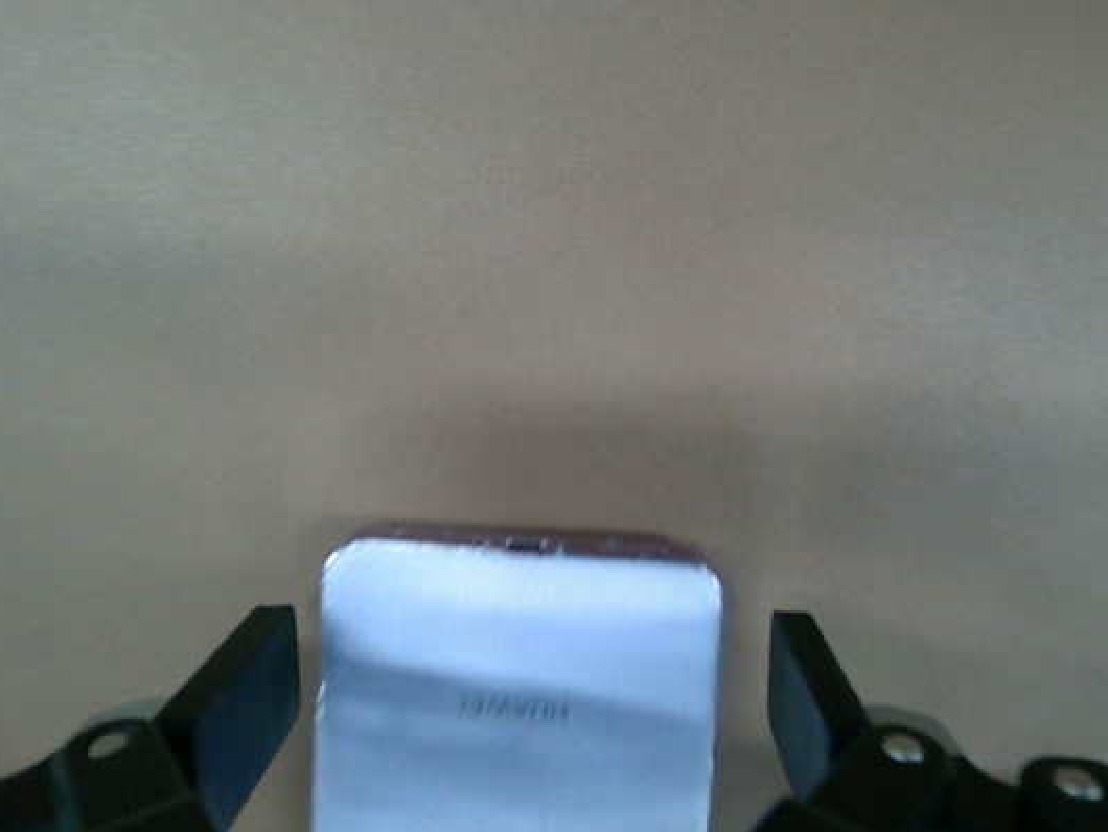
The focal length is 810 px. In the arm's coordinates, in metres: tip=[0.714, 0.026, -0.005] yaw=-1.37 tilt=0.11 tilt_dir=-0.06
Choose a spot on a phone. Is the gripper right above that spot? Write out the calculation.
Phone: pixel (521, 690)
Going straight down, the gripper lands at: (541, 632)
Offset right in the picture ~ -0.003 m
Offset up in the picture ~ -0.006 m
Picture right, in the arm's axes = (cos(yaw), sin(yaw)) = (cos(-1.37), sin(-1.37)) = (0.199, -0.980)
Picture up, in the arm's axes = (-sin(yaw), cos(yaw)) = (0.980, 0.199)
Move = offset right * picture right + offset up * picture up = -0.003 * (0.199, -0.980) + (-0.006) * (0.980, 0.199) = (-0.006, 0.002) m
Goal = tip + move = (0.714, 0.026) + (-0.006, 0.002) = (0.708, 0.028) m
Distance to move = sqrt((-0.006)**2 + 0.002**2) = 0.006 m
Lined up (within 0.02 m)? 0.006 < 0.02, so yes
